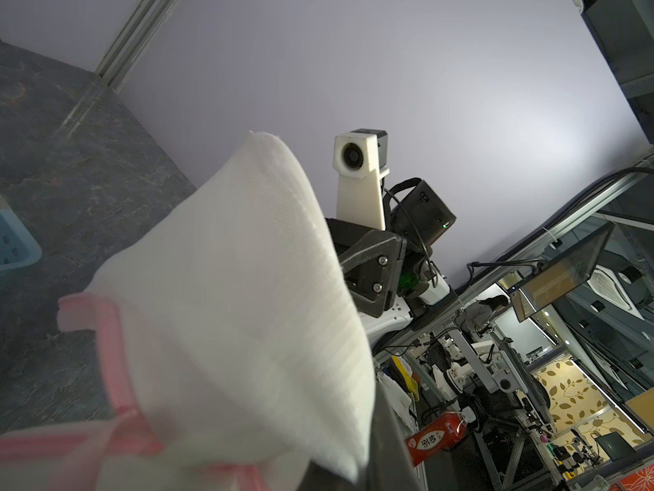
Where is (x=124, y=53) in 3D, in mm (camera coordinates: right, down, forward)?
(-496, -443, 724)

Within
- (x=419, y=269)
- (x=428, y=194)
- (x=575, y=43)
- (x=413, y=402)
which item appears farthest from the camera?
(x=413, y=402)

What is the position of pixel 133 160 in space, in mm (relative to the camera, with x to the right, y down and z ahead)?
(-415, -173, 639)

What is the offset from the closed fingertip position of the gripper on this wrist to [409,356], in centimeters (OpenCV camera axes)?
(35.9, 40.7, 109.1)

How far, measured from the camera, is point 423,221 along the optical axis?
269mm

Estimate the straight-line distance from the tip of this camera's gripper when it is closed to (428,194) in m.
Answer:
0.218

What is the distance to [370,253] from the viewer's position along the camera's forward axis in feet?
0.596

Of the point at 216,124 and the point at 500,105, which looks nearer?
the point at 500,105

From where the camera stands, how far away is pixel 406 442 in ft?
2.347

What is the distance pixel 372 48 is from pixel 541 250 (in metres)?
0.627

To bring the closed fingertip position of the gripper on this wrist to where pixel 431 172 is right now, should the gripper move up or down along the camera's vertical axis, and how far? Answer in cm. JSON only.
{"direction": "up", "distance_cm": 22.3}

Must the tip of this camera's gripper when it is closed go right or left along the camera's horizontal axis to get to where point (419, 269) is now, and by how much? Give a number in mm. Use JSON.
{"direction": "right", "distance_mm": 104}

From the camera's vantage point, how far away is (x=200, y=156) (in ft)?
2.515

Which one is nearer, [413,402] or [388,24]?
[388,24]

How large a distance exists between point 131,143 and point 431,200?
0.696 metres

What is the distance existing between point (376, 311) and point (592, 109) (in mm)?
767

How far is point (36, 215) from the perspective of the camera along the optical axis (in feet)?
1.365

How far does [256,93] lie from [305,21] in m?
0.194

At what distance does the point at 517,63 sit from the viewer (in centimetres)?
58.7

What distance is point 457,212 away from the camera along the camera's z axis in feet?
2.243

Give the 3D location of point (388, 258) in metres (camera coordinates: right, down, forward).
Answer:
(0.045, 0.009, 0.193)

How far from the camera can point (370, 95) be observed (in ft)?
2.164

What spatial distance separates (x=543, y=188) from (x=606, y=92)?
22.7cm

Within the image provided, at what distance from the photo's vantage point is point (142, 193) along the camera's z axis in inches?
23.46

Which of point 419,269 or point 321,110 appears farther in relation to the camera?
point 321,110

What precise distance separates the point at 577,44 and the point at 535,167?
25.4 cm

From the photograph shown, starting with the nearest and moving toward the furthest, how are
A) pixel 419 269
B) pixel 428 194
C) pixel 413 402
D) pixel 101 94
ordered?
pixel 428 194 < pixel 419 269 < pixel 101 94 < pixel 413 402
